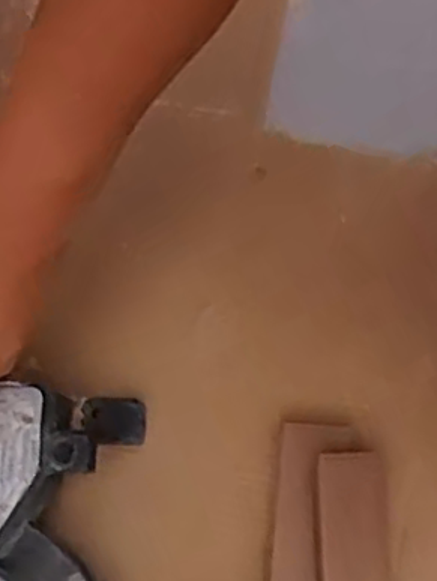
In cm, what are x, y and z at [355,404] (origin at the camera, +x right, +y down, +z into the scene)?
(9.5, 7.9, 58.0)

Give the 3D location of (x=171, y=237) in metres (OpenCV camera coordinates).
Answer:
(-0.034, -0.038, 0.629)

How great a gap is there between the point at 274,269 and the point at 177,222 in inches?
3.18

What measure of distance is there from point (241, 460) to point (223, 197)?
0.20m

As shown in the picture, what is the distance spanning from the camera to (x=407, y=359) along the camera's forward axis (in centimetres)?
58.5

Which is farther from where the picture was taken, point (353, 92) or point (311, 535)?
point (353, 92)

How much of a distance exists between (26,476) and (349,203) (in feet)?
0.98

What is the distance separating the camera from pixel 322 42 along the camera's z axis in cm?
63.6

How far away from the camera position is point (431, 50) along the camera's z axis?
2.114 ft

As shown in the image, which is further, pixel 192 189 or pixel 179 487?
pixel 192 189

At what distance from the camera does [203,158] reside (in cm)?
64.3

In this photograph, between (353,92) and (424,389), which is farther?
(353,92)

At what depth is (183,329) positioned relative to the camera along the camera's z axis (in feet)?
1.97

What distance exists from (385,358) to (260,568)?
6.67 inches

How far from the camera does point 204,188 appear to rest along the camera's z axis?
63.9cm

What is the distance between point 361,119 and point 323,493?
283 millimetres

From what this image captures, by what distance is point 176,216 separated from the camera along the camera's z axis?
0.63 m

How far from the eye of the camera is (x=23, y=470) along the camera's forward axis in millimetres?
512

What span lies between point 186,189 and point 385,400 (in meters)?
0.21

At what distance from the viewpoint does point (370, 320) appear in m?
0.59

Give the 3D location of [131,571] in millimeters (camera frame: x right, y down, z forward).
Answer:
(-60, 191, 564)
